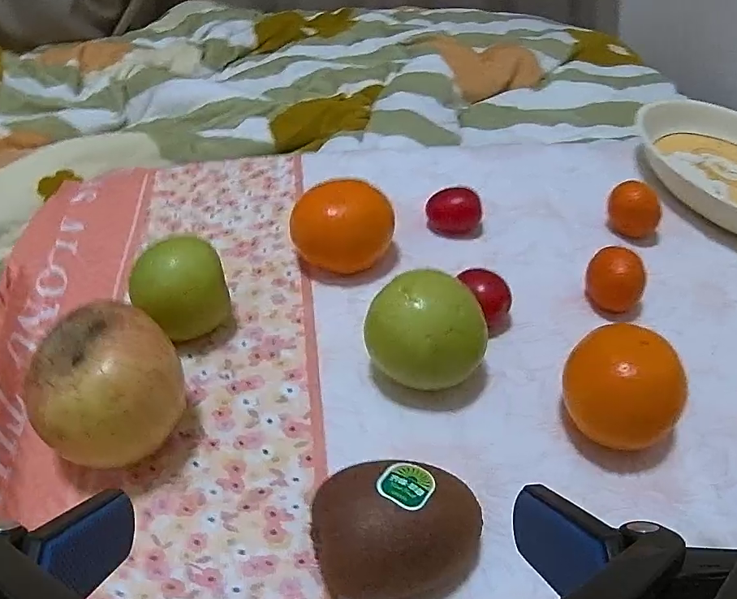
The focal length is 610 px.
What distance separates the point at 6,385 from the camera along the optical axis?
25.9cm

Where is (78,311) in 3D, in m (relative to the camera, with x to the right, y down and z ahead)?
(-0.123, 0.003, 0.238)

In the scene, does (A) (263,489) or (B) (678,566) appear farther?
(A) (263,489)

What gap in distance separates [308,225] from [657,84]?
0.952 meters

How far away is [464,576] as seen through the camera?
21.4 cm

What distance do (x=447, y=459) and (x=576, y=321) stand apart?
116 mm

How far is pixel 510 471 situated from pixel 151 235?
0.867 ft

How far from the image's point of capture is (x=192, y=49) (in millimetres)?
1068

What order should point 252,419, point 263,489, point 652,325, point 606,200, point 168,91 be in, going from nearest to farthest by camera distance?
point 263,489
point 252,419
point 652,325
point 606,200
point 168,91

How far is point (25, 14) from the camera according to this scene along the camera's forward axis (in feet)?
3.741

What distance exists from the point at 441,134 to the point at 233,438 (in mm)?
627

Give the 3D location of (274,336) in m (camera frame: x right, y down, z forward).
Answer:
(-0.048, 0.019, 0.308)

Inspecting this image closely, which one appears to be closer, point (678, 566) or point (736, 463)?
point (678, 566)

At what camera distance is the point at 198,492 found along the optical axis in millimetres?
240

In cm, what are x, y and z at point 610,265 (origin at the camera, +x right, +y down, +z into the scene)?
(13.0, -2.0, 30.9)

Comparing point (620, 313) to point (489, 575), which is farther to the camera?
point (620, 313)

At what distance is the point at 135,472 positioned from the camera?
24.6 cm

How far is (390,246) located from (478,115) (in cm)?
63.2

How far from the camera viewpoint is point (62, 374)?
0.216 metres

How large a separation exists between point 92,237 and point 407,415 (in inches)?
9.39

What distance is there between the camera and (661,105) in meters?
0.464

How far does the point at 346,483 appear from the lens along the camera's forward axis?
0.205m

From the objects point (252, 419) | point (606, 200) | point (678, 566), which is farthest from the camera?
point (606, 200)
